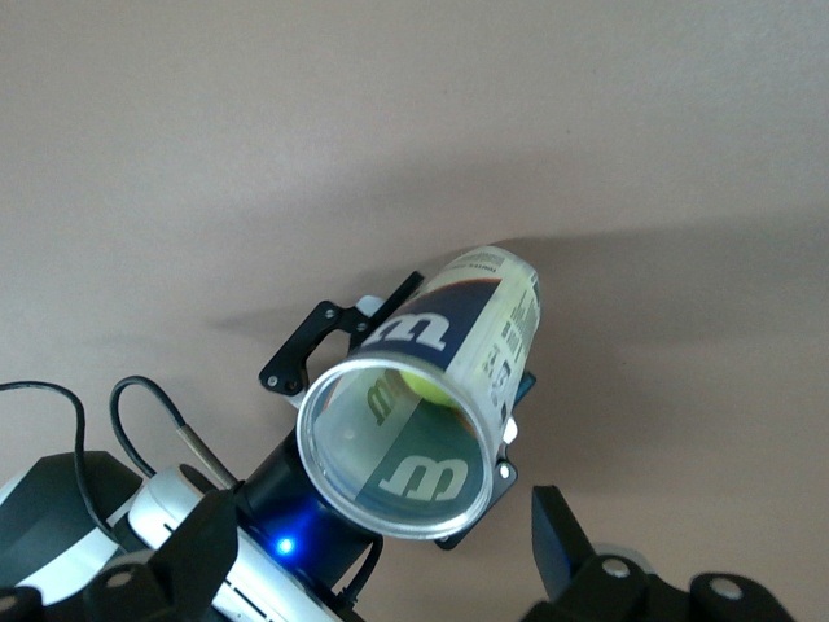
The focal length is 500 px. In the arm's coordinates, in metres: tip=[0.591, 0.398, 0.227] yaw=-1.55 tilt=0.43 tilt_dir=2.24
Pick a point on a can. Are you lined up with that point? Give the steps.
Can: pixel (402, 426)
Spot straight below the gripper: (507, 286)
Gap right in the picture: about -0.018 m
Gap up in the picture: about -0.018 m
Picture right, in the arm's axes = (cos(yaw), sin(yaw)) = (cos(-1.55), sin(-1.55)) = (0.021, -1.000)
Picture up, in the arm's axes = (-sin(yaw), cos(yaw)) = (1.000, 0.021)
Move = gap right * picture right + gap up * picture up = -0.018 * (0.021, -1.000) + (-0.018) * (1.000, 0.021) = (-0.018, 0.018) m
Target = tip + move = (0.591, 0.398) + (-0.018, 0.018) = (0.573, 0.416) m
Distance to move = sqrt((-0.018)^2 + 0.018^2) = 0.025 m
Lined up (within 0.02 m)? 0.025 >= 0.02, so no
